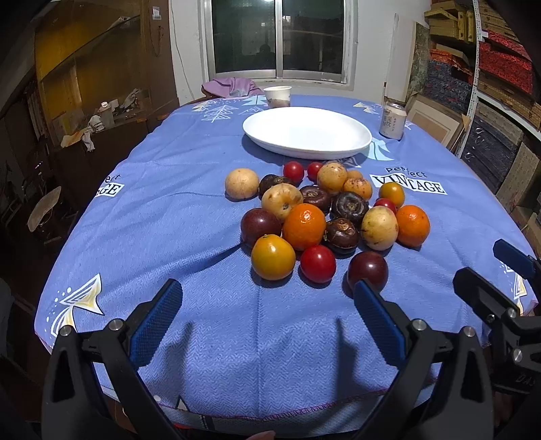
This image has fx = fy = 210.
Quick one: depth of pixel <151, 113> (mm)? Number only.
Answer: 967
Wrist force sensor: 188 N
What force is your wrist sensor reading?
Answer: 188 N
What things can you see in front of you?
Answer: I can see a pile of round fruit-like items, a white plate, a can-shaped container, a white cup and a purple cloth on a table with a blue cloth, with shelves and a window behind.
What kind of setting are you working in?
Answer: A cluttered room with a window
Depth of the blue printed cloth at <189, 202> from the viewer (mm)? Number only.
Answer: 258
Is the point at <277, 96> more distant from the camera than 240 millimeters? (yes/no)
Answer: yes
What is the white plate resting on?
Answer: The white plate is resting on the blue cloth covering the table.
